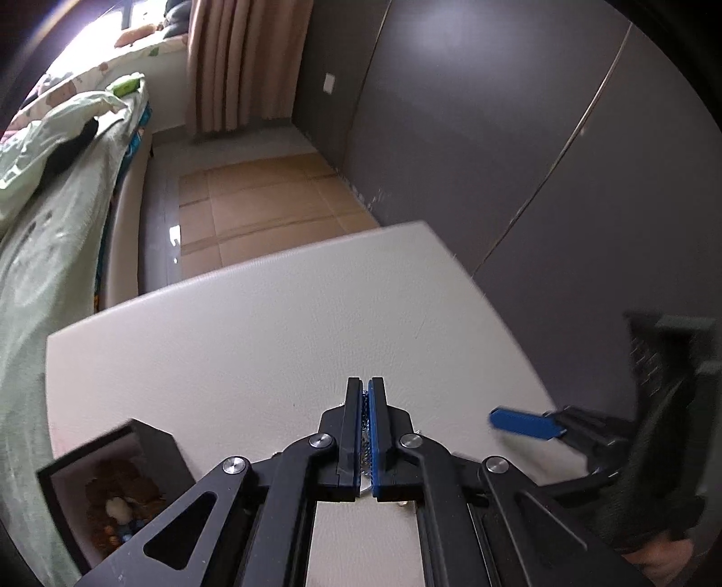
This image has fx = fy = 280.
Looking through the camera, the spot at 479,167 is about 55.2 centimeters away.
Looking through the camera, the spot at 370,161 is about 89.1 centimeters away.
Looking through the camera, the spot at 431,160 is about 66.8 centimeters away.
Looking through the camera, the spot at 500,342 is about 24.6 centimeters away.
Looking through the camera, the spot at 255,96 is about 103.6 centimeters away.
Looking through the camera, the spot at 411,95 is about 61.4 centimeters away.
